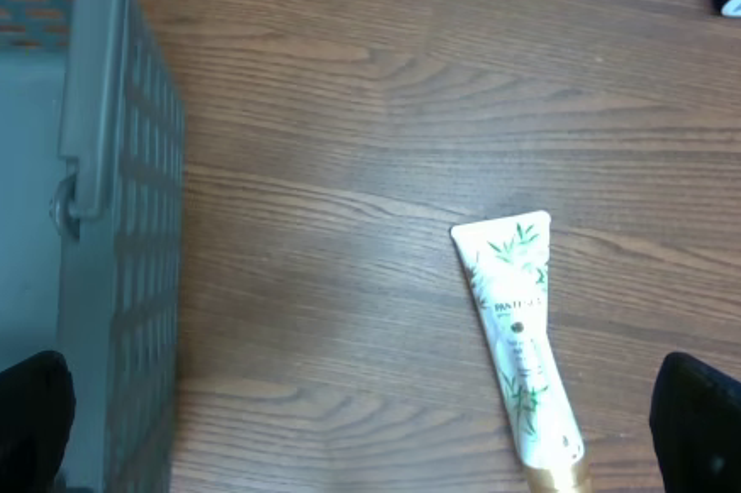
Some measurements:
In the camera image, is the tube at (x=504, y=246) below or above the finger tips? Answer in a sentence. In the camera image, the tube at (x=504, y=246) is above the finger tips.
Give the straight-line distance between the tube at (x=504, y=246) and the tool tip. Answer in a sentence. The gap is 36.0 cm.
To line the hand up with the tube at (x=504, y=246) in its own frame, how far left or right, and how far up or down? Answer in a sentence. You'd move 11.9 cm right and 16.0 cm down.
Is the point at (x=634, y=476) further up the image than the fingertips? No.
